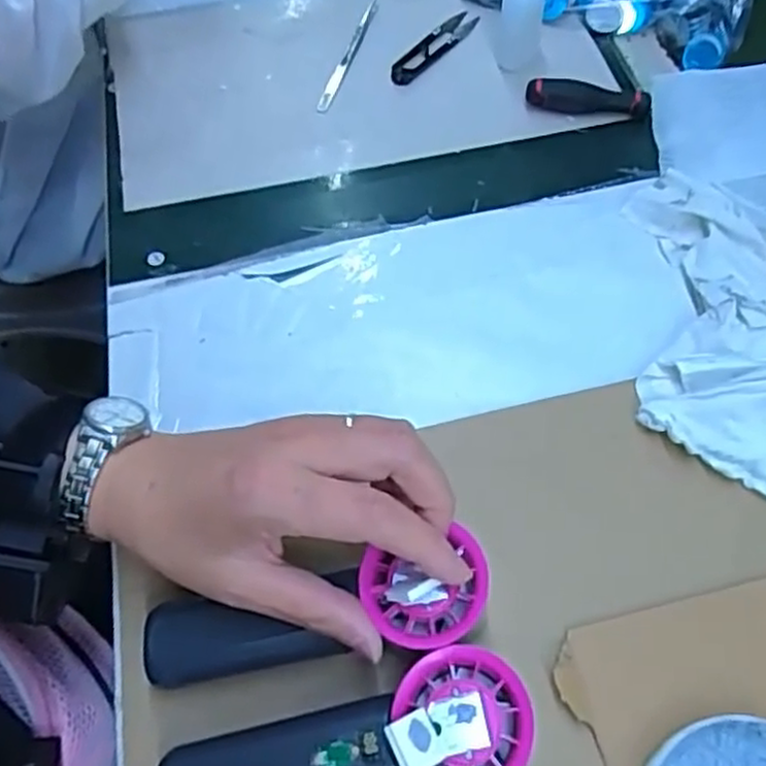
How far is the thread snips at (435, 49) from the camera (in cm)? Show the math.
Edge pixels: (393, 84), (477, 16)
Actual span across the view ~ 8.7 cm
Span in pixels = sqrt((477 - 393)**2 + (84 - 16)**2) = 108 px
Focal length ~ 740 px
Distance from the camera = focal length * actual span / span in pixels = 740 * 8.7 / 108 = 59.6 cm
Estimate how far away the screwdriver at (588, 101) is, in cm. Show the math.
Edge pixels: (525, 91), (650, 109)
Actual span across the view ~ 9.4 cm
Span in pixels = sqrt((650 - 525)**2 + (109 - 91)**2) = 126 px
Distance from the camera = focal length * actual span / span in pixels = 740 * 9.4 / 126 = 55.2 cm
